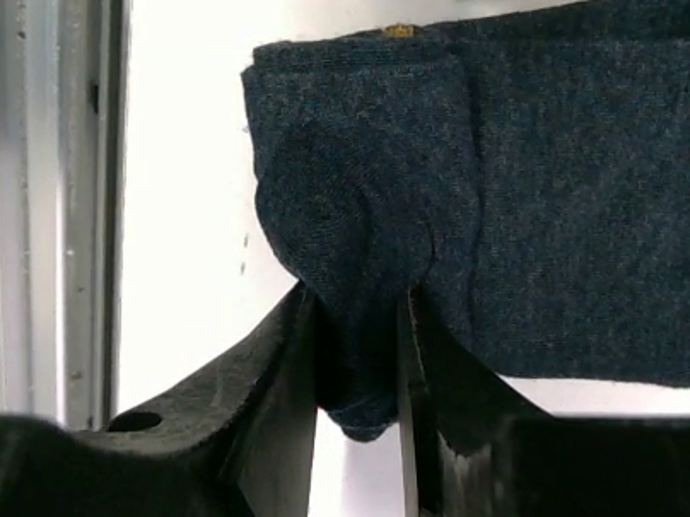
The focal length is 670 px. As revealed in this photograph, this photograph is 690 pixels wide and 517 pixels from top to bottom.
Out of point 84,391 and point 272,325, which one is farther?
point 84,391

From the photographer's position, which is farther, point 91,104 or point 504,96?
point 91,104

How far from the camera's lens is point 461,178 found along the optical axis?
13.3cm

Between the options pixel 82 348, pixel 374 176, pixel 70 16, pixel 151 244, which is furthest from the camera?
pixel 82 348

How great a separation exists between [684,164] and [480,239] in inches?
1.74

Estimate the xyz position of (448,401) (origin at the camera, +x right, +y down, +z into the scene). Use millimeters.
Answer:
(13, 17, 82)

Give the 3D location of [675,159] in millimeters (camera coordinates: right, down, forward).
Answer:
(67, -20, 132)

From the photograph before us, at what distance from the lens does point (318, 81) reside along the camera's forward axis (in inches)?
4.93

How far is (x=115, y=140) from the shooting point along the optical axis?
170 millimetres

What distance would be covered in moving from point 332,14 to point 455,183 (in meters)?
0.047

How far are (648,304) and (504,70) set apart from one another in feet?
0.199

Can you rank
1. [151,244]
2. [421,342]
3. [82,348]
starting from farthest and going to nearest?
[82,348]
[151,244]
[421,342]

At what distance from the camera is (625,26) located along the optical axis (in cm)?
12.6

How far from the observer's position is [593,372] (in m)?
0.154

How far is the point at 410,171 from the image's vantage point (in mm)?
130

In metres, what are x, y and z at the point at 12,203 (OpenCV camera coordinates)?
(-0.088, -0.015, 0.182)

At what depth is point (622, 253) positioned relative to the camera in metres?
0.142

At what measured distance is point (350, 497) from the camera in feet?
0.654

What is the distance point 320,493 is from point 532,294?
0.307 feet

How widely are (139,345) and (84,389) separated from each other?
2.7 centimetres

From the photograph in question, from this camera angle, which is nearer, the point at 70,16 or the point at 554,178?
the point at 554,178

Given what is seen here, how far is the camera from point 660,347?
0.484 feet
